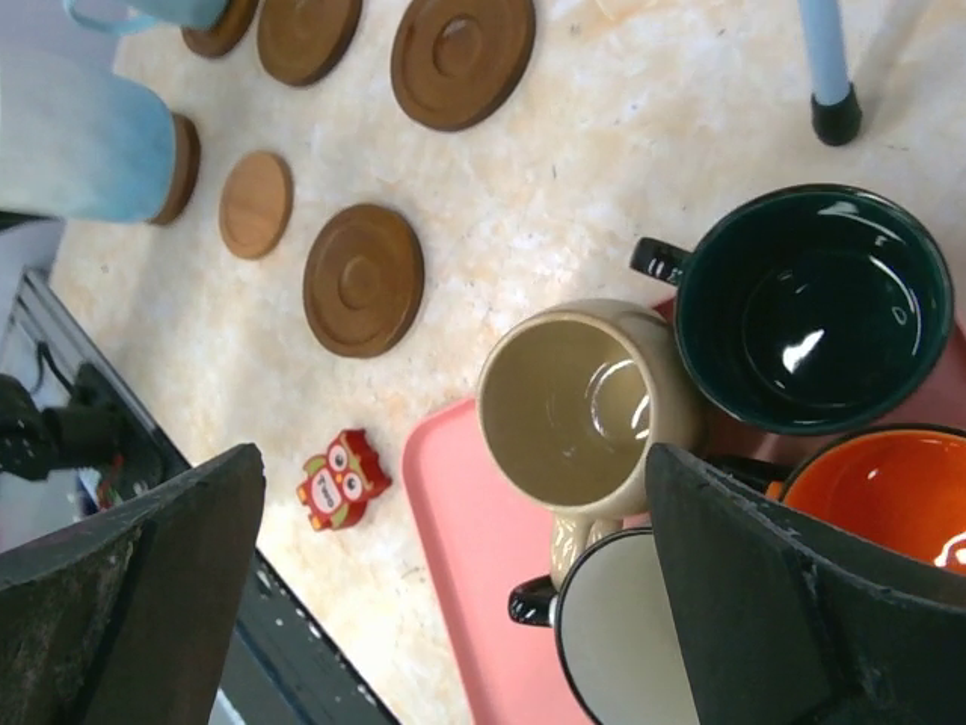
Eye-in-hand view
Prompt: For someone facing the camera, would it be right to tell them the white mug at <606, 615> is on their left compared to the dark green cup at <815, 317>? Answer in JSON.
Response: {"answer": "no"}

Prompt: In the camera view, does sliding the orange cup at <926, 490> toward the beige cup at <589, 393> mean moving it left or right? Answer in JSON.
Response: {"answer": "left"}

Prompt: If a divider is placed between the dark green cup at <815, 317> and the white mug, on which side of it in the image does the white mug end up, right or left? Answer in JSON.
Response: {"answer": "left"}

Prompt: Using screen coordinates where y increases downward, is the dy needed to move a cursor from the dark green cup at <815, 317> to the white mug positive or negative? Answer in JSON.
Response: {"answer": "positive"}

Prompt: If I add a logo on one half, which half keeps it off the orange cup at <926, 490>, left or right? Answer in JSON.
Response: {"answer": "left"}

